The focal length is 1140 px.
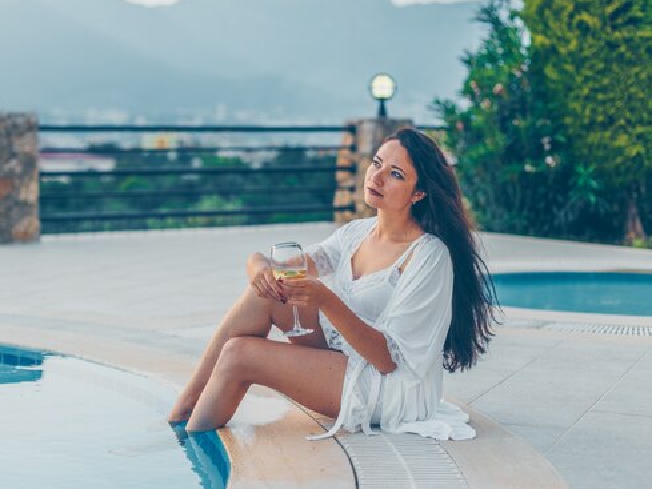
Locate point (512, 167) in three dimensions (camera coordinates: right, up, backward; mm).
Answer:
(1693, 702, -10394)

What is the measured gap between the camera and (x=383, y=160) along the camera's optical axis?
3555mm

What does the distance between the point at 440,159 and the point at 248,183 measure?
89.8 ft

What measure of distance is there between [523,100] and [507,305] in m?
3.91

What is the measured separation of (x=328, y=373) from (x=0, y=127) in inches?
259

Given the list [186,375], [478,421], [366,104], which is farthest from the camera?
[366,104]

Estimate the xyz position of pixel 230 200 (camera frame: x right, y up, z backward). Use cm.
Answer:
(-233, 107, -2777)

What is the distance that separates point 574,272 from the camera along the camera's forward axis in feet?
26.9

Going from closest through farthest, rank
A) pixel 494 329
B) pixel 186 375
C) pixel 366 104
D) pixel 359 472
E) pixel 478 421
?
pixel 359 472 → pixel 478 421 → pixel 186 375 → pixel 494 329 → pixel 366 104

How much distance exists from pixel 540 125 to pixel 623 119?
2.50 ft

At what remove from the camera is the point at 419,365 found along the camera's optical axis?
11.2ft

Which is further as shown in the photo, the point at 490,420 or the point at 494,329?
the point at 494,329

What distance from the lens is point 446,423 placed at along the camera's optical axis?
3.55m

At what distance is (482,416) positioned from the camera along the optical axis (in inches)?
150

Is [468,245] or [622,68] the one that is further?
[622,68]

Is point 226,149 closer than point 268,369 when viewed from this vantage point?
No

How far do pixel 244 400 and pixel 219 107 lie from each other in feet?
137

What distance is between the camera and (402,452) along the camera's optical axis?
3.32 m

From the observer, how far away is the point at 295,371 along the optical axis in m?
3.53

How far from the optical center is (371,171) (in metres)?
3.58

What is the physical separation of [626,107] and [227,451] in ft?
24.6

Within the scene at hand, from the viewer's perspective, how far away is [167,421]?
12.6 ft

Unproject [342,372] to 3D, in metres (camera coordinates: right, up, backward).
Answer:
(0.05, -0.40, -3.54)
